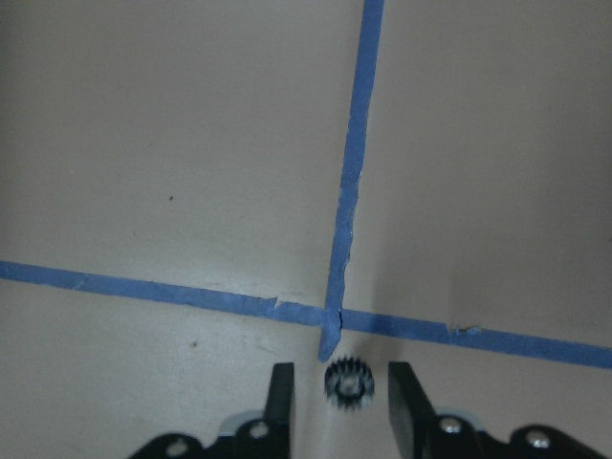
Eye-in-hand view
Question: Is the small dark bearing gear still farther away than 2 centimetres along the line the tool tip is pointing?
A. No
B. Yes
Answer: B. Yes

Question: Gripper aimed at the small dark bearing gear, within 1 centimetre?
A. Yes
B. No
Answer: B. No

